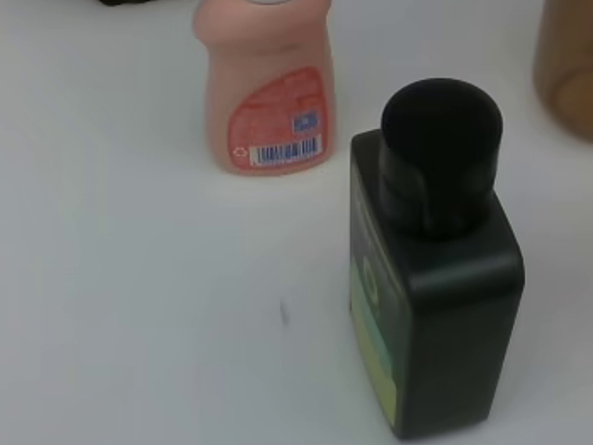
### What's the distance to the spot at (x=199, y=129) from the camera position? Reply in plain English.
The depth of the spot at (x=199, y=129) is 0.471 metres.

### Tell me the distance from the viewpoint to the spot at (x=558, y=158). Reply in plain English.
The distance from the camera to the spot at (x=558, y=158) is 0.459 metres.

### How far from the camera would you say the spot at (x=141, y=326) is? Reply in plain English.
From where the picture was taken, the spot at (x=141, y=326) is about 0.411 metres away.

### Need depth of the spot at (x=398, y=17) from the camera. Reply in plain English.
The camera sees the spot at (x=398, y=17) at a depth of 0.511 metres.

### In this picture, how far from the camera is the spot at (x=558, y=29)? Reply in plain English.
Measured from the camera, the spot at (x=558, y=29) is 0.422 metres away.

